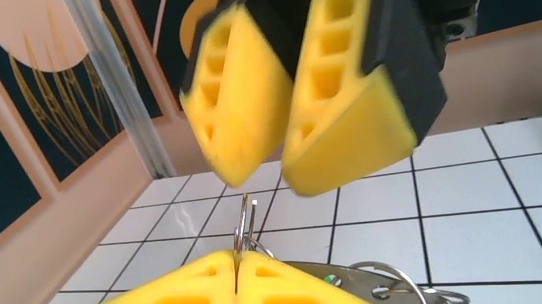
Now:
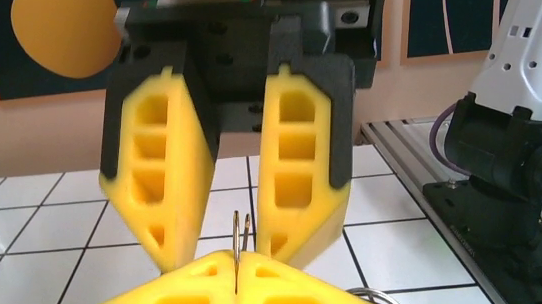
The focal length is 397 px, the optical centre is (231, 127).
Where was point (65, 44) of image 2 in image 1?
hidden
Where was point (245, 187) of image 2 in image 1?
[407, 171]
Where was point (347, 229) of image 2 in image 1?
[530, 211]
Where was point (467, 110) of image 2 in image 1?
moved
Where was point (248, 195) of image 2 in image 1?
[410, 179]
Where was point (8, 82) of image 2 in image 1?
hidden
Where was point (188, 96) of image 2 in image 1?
moved
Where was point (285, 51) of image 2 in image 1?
moved
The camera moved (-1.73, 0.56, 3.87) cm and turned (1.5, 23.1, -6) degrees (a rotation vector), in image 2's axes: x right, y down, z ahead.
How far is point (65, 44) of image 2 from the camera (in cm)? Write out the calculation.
Match in image 1: hidden, so can't triangulate
Depth by eye ≈ 64.9 cm
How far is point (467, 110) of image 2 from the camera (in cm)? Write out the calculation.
Match in image 1: it moved, so can't triangulate
Depth by eye ≈ 36.2 cm
